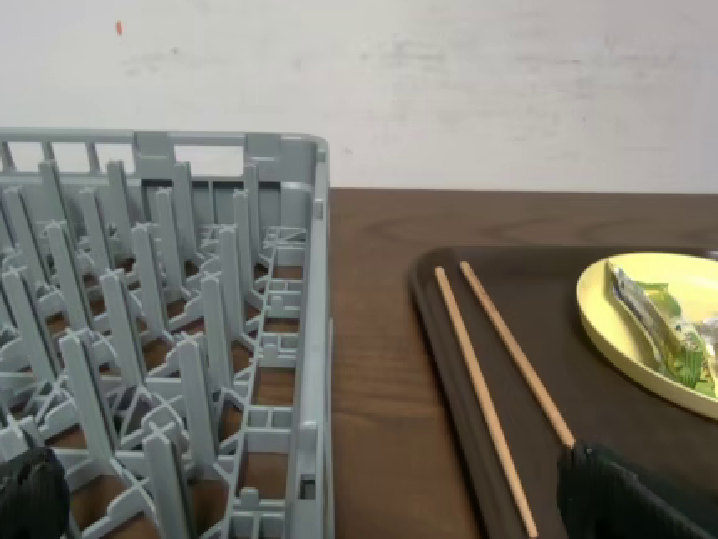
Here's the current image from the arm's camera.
Tell me how much farther the gripper must advance to line up with the wooden chopstick near x=441, y=273.
[A] 33 centimeters
[B] 154 centimeters
[C] 331 centimeters
[D] 72 centimeters
=> [A] 33 centimeters
Which way, and how far, should the hand shift sideways to be centered on the wooden chopstick near x=441, y=273?
[A] left 11 centimeters
[B] right 11 centimeters
=> [B] right 11 centimeters
